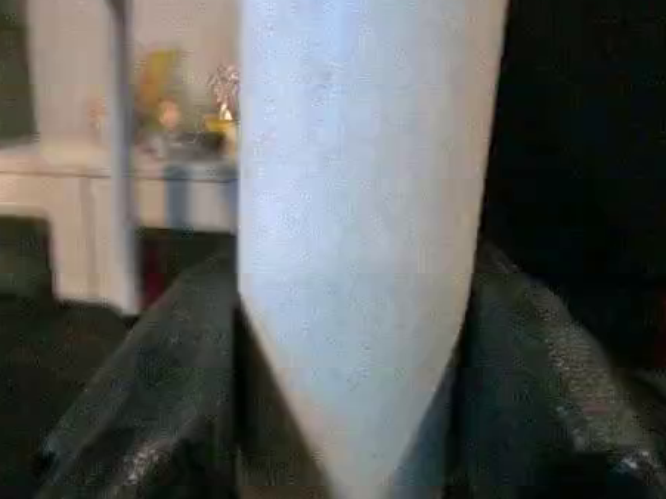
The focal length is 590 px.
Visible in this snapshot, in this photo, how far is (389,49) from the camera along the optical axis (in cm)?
7.2

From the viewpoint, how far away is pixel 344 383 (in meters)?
0.08

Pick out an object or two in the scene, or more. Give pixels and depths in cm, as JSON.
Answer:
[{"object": "leg", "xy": [365, 195], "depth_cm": 7.6}]

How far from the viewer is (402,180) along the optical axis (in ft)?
0.25

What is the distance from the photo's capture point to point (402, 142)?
75 millimetres
